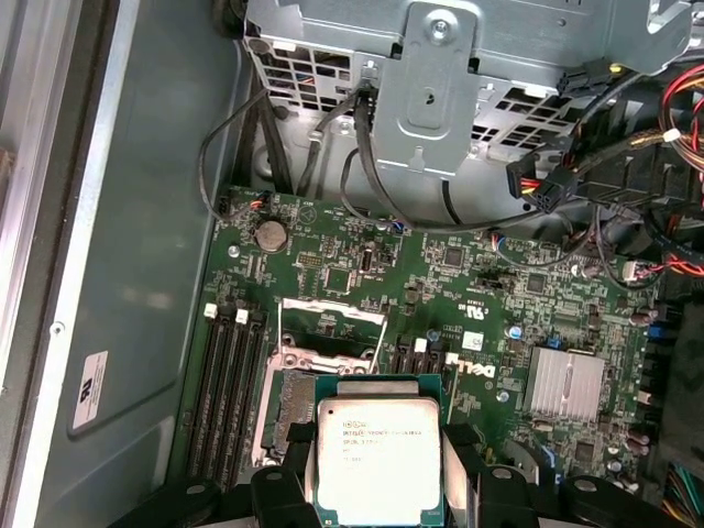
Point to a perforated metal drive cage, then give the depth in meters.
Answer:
(440, 77), 0.215 meters

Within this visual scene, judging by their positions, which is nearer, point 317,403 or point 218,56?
point 317,403

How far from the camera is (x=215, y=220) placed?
0.968 ft

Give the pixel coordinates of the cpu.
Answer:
(380, 463)

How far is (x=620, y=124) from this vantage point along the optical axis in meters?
0.217

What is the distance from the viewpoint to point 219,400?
288mm

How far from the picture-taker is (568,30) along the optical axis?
216mm

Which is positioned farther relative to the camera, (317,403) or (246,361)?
(246,361)

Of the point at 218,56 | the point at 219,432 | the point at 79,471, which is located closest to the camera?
the point at 79,471

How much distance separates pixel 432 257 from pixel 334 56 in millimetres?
139

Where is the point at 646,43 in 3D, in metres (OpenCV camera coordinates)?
(0.128, -0.098, 0.187)

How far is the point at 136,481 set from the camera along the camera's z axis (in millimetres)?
257

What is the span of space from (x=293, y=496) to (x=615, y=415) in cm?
27.5

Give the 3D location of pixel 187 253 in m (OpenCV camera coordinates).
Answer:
(-0.100, -0.010, 0.264)

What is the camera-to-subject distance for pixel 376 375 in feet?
0.531

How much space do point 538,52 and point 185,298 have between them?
0.242 m

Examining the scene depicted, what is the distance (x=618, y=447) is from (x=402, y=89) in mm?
271

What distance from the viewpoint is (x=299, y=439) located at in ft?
0.456

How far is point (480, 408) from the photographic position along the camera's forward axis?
0.291m
